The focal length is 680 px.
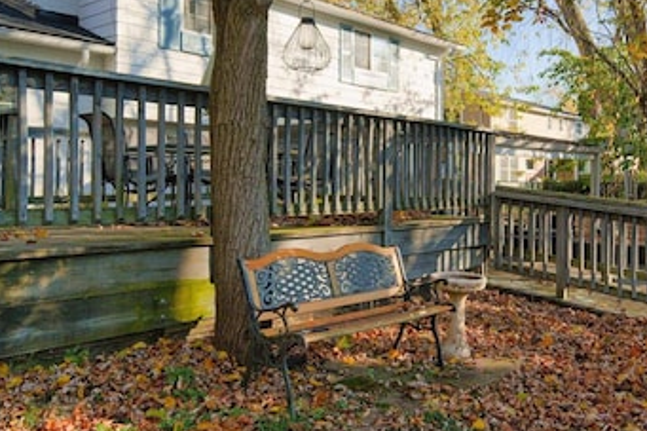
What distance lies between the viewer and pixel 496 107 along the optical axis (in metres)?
23.4

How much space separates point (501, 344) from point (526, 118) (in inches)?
1073

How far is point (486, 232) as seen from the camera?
7771 millimetres

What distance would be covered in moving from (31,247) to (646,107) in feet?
29.5

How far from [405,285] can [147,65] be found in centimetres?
734

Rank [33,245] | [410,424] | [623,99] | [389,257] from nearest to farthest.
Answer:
[410,424], [33,245], [389,257], [623,99]

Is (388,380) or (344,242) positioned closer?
(388,380)

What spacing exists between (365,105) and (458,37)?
7.83m

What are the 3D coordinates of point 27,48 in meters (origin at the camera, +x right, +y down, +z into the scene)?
(-4.05, -2.33, 9.84)

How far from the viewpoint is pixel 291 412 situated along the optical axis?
3.81 meters

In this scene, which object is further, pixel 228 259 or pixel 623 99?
pixel 623 99

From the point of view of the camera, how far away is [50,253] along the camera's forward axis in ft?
13.9

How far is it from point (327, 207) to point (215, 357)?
5.83ft

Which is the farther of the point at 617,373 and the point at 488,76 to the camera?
the point at 488,76

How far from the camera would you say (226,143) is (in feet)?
14.9

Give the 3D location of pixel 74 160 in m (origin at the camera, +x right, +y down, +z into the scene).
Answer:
(-1.53, -0.35, 4.42)

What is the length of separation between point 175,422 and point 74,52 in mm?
8036

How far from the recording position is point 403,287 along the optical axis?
16.9ft

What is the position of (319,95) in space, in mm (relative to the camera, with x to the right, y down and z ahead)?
(-44, -2329, 13132)

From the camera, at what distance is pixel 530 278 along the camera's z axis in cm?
748

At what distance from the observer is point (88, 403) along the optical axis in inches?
151

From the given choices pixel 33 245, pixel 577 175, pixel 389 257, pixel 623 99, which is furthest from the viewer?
pixel 577 175

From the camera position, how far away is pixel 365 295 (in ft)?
16.1
